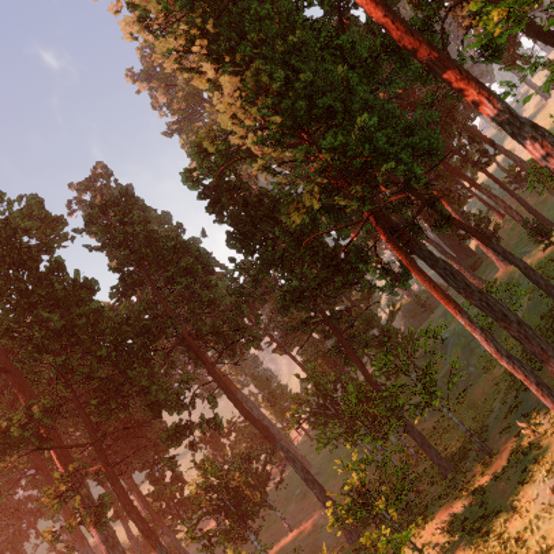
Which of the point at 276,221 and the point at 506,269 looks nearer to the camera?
the point at 276,221

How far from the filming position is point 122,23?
80.8ft

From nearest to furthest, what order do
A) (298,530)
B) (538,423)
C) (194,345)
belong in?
(538,423)
(194,345)
(298,530)

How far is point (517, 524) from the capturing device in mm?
16220

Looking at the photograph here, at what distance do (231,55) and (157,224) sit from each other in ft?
111

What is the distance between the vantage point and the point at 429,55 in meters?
16.0

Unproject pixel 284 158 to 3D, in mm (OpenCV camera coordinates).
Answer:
(1002, -15071, 54066)

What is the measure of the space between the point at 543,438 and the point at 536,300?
16562 millimetres

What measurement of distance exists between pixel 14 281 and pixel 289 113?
22950mm

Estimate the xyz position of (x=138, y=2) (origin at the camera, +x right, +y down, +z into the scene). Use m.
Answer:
(-7.18, -14.34, 21.94)

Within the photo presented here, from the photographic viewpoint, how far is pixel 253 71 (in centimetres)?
1856

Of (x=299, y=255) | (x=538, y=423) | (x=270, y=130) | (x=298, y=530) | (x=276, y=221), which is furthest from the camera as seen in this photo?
(x=298, y=530)

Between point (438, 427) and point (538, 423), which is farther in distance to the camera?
point (438, 427)

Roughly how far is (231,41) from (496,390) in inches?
1154

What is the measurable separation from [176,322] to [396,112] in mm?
21770

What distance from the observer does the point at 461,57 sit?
73.9 feet

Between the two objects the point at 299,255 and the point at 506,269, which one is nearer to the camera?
the point at 299,255

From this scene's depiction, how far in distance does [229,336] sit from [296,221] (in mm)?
17053

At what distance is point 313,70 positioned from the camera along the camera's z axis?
18382 mm

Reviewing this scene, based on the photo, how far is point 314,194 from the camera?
1957cm

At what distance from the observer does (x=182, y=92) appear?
63.4m

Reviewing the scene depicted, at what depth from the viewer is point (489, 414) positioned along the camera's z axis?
28469 mm

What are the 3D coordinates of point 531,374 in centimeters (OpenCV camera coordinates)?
(1001, 377, 1702)
